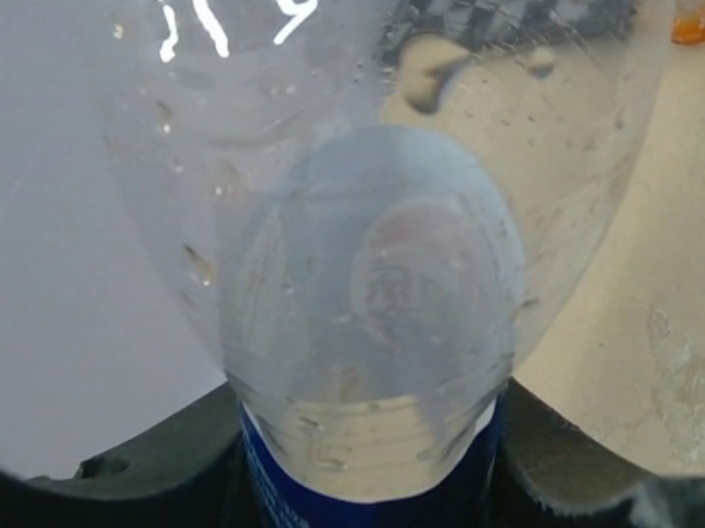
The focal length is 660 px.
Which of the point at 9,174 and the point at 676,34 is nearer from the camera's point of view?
the point at 676,34

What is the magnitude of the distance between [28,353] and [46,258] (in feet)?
0.261

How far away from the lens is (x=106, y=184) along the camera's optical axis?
0.585m

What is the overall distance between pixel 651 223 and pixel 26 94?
479 millimetres

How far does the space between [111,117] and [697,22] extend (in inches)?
18.16

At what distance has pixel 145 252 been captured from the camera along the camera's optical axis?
0.614m

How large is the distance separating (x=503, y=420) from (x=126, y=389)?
585 millimetres

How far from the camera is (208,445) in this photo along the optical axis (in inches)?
3.37

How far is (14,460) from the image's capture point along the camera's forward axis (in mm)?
582

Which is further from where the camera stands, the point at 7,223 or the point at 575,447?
the point at 7,223

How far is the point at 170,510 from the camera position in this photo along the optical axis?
2.49 inches

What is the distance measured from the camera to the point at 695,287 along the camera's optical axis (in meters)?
0.374

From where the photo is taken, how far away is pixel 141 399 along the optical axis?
0.635m

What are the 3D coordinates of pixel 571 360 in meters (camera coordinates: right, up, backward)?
(0.139, -0.061, -0.409)

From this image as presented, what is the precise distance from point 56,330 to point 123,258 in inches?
3.09

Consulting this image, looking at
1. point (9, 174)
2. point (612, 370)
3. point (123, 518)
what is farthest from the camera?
point (9, 174)

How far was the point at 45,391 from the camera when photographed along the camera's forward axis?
58.7 centimetres

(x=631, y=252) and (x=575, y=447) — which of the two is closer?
(x=575, y=447)

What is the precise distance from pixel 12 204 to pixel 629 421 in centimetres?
48.1

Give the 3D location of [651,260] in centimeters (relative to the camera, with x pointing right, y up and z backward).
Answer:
(18.9, 0.2, -40.2)

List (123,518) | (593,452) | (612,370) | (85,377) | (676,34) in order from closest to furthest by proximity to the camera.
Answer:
(123,518)
(593,452)
(612,370)
(676,34)
(85,377)

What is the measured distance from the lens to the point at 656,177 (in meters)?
0.426

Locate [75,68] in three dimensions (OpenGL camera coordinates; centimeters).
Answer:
(-22.4, 15.9, -55.6)
